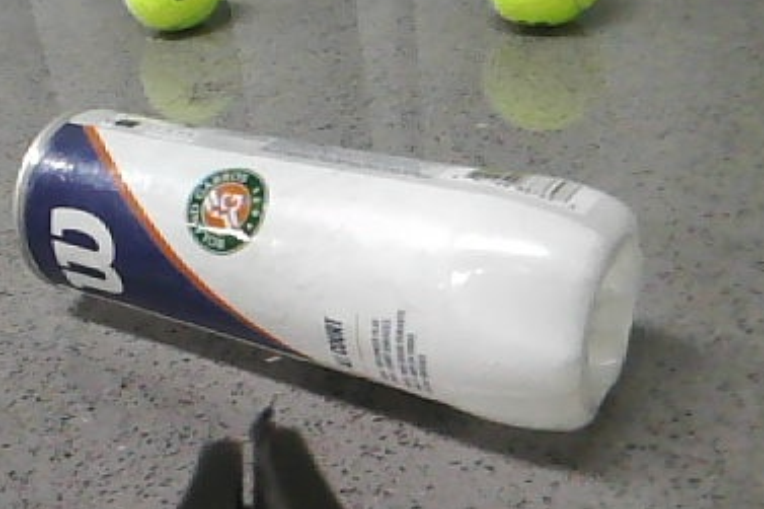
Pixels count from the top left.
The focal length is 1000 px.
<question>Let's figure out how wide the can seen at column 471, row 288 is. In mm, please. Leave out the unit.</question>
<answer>67</answer>
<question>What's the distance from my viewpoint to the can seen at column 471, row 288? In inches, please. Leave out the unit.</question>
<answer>10.3</answer>
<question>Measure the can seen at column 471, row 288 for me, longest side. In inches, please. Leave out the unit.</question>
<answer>8.0</answer>
